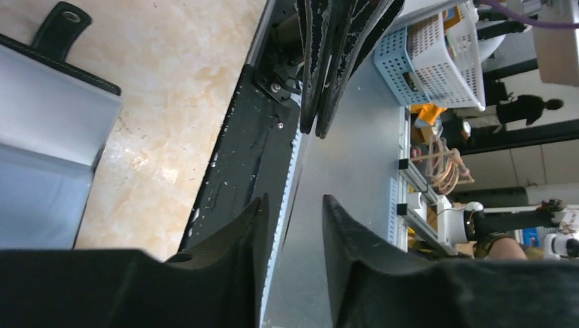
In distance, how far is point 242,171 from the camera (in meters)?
0.355

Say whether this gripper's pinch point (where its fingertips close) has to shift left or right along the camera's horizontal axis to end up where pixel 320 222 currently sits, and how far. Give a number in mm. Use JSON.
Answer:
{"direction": "right", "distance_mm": 42}

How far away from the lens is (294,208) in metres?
0.424

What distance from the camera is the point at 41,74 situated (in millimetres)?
190

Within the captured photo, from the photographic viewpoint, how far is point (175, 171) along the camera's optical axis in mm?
291

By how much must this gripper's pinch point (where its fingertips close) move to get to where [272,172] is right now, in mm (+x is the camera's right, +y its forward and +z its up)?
(-29, 246, 8)

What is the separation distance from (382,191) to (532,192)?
134.45 inches

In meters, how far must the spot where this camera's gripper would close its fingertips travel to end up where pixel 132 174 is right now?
0.180

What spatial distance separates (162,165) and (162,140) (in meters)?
0.024

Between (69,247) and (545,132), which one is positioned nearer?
(69,247)

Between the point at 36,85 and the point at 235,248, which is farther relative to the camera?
the point at 36,85

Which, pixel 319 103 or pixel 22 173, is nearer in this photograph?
pixel 319 103

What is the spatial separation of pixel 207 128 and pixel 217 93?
4.7cm

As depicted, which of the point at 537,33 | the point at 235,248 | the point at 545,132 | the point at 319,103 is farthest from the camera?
the point at 545,132

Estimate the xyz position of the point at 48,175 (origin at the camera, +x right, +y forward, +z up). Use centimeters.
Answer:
(-17.1, 20.2, -0.8)

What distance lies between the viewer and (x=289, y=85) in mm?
437

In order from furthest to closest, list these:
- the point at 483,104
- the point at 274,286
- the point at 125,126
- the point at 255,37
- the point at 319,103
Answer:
the point at 483,104
the point at 255,37
the point at 274,286
the point at 125,126
the point at 319,103

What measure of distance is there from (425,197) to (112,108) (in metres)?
0.835

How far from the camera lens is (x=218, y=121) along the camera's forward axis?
0.342 m

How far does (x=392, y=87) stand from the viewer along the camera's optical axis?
0.787 metres

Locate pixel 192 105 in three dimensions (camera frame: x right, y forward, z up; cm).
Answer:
(-10.9, 31.7, 6.3)

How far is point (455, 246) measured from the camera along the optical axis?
2.918 feet

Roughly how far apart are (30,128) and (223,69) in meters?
0.206

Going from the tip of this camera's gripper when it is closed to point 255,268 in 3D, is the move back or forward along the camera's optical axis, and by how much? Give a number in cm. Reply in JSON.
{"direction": "back", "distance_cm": 6.5}

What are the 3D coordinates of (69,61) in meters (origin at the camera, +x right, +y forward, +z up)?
(-0.179, 0.232, 0.082)

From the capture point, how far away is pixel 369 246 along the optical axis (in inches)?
3.29
